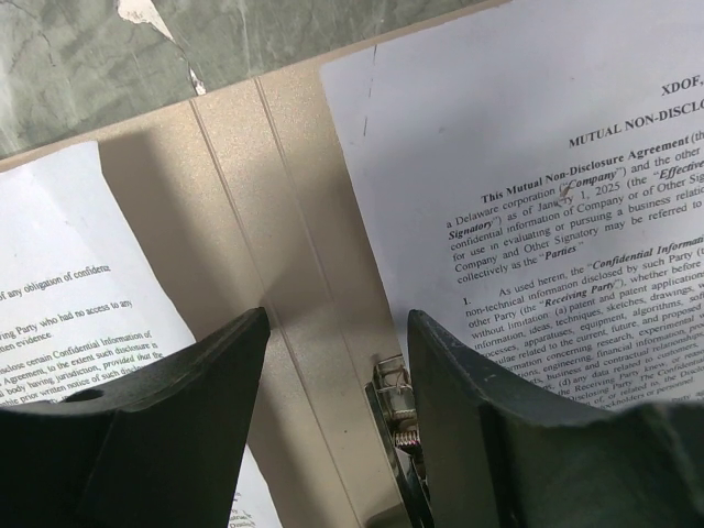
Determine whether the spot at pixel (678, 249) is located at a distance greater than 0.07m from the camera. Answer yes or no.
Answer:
Yes
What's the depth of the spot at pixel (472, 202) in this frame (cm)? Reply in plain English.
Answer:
In this image, the depth of the spot at pixel (472, 202) is roughly 14.0cm.
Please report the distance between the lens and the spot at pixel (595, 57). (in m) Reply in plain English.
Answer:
The estimated depth of the spot at pixel (595, 57) from the camera is 0.127m.
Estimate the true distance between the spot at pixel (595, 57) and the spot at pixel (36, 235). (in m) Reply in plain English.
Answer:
The distance from the spot at pixel (595, 57) to the spot at pixel (36, 235) is 0.182m.
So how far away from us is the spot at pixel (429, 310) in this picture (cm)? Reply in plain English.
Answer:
The range from the camera to the spot at pixel (429, 310) is 15.3cm.
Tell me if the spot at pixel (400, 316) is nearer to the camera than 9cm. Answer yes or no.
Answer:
No
